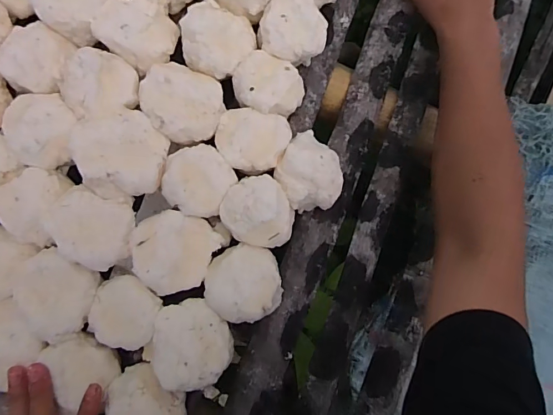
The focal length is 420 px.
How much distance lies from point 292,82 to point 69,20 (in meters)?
0.22

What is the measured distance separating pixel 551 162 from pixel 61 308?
544mm

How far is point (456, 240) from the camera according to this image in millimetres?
372

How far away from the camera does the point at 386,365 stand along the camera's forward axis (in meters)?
0.45

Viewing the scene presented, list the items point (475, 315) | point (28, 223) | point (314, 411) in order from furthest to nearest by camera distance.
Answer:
point (314, 411) → point (28, 223) → point (475, 315)

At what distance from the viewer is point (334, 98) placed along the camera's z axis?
0.50 metres

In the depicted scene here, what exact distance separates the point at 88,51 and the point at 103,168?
11.9 centimetres

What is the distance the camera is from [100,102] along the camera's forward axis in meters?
0.39

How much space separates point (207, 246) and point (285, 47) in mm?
219

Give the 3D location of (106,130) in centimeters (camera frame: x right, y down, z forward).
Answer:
(-15.9, -7.1, 38.2)

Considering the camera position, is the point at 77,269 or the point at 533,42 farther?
the point at 533,42

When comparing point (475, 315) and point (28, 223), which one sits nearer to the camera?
point (475, 315)

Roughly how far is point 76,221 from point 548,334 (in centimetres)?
61.5

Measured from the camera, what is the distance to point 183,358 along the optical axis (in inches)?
14.05

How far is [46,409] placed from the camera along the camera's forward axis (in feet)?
1.11

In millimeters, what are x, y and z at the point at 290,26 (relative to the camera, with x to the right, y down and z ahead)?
(14, -185, 432)

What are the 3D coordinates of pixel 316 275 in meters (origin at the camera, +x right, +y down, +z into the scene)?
(0.042, 0.072, 0.446)

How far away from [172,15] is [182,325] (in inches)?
12.94

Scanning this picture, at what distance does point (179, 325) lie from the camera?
36.6 cm

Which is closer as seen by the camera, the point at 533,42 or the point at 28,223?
the point at 28,223

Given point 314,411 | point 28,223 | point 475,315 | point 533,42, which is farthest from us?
point 533,42

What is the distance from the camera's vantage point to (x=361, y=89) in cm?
48.6

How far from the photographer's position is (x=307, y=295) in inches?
17.31
